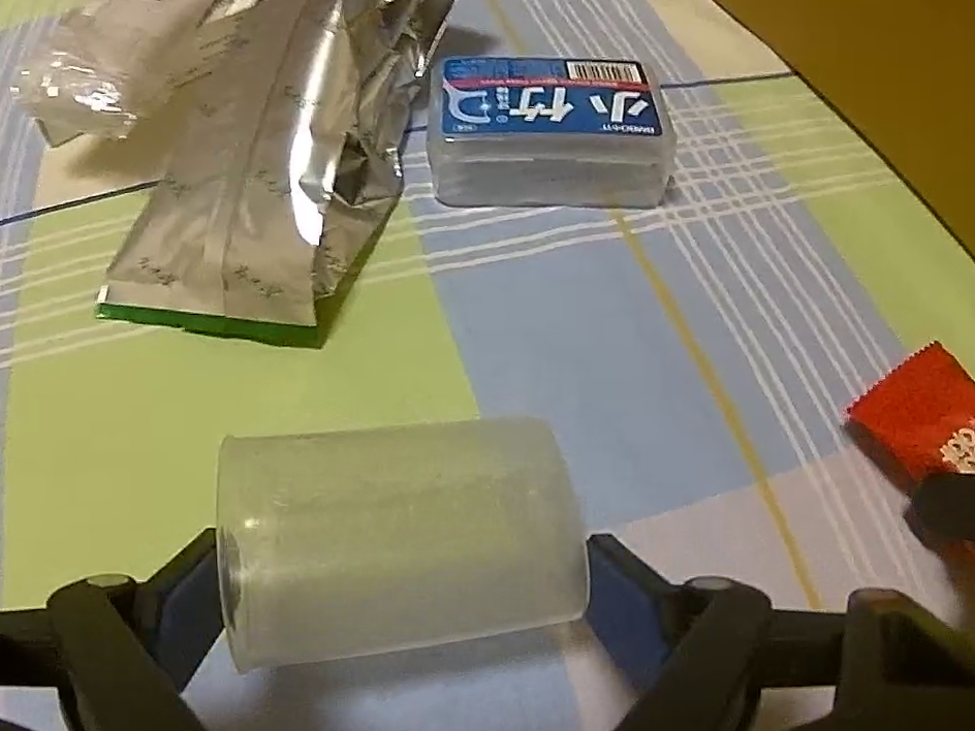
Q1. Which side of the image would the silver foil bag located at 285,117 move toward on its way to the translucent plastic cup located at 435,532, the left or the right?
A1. Right.

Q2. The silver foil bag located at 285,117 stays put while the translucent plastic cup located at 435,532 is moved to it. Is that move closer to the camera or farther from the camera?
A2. Farther.

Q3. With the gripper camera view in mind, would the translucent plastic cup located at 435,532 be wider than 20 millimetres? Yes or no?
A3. Yes.

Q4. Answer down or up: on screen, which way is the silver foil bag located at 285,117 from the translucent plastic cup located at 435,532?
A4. Up.

